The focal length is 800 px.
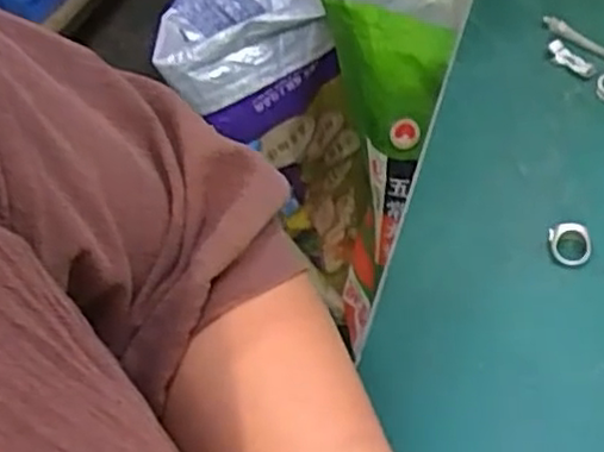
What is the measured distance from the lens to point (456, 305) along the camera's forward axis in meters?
0.398

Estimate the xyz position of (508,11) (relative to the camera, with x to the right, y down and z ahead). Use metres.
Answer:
(0.145, -0.152, 0.553)

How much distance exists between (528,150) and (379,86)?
28.6cm

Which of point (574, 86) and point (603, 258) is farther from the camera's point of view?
point (574, 86)

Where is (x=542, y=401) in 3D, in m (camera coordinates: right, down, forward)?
(0.111, 0.081, 0.364)

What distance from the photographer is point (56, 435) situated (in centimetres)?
21.5

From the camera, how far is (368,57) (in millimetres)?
722

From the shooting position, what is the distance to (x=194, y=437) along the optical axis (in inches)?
12.31

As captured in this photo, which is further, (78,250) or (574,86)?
(574,86)

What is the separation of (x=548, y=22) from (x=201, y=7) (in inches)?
19.66

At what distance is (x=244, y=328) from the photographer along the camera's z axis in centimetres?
31.9

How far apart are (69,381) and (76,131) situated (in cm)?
8.8

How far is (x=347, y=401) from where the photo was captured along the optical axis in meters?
0.303

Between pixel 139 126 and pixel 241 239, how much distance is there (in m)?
0.062

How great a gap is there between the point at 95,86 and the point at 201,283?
0.089m

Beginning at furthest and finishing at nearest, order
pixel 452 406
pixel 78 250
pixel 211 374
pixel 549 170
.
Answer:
pixel 549 170, pixel 452 406, pixel 211 374, pixel 78 250

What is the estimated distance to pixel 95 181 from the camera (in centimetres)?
27.1

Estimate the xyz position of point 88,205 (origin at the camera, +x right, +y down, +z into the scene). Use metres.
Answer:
(-0.069, -0.007, 0.267)

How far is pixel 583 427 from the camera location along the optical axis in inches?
13.96

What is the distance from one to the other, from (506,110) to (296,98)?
0.493m

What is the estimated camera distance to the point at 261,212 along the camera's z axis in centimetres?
32.2

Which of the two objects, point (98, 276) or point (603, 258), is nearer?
point (98, 276)

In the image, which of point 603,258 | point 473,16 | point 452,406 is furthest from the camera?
point 473,16
